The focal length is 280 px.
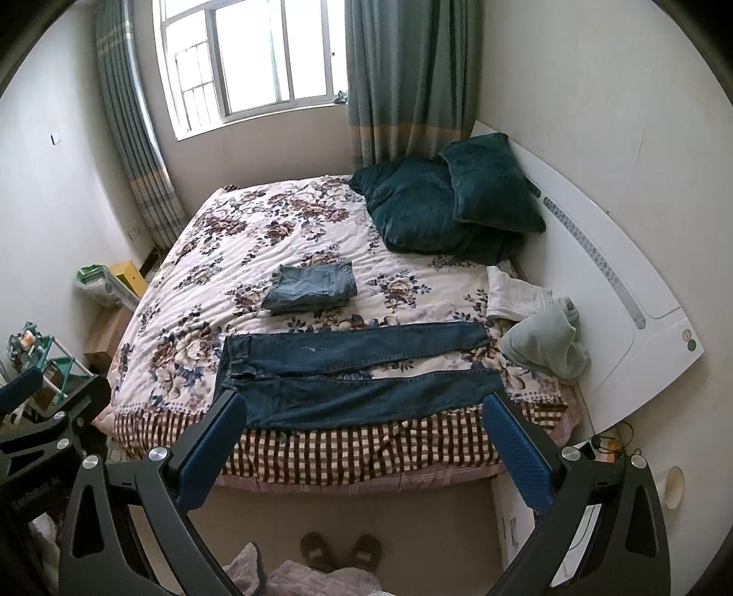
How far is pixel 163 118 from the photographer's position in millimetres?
1346

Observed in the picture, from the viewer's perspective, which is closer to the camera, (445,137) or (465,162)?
(465,162)

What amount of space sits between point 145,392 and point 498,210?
4.886ft

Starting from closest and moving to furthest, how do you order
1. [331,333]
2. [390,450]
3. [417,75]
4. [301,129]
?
1. [390,450]
2. [331,333]
3. [417,75]
4. [301,129]

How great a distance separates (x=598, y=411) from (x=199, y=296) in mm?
1561

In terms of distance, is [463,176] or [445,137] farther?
[445,137]

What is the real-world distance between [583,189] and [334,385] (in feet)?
3.608

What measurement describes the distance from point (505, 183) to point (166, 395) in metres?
1.517

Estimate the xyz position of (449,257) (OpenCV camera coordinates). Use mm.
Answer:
(367, -232, 1171)

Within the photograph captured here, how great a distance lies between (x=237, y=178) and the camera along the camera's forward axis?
188.2 cm

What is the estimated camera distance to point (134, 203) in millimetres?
1704

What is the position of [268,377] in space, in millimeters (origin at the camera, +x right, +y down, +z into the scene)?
(-287, 198, 791)

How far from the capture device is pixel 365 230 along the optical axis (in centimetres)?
130.5

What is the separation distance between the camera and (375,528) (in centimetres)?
85.0

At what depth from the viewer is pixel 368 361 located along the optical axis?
2.772 ft

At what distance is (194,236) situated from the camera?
1.373 metres

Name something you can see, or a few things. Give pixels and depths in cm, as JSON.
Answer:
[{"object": "white headboard", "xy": [604, 284], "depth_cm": 66.2}]

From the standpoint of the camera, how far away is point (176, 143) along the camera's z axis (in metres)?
1.548
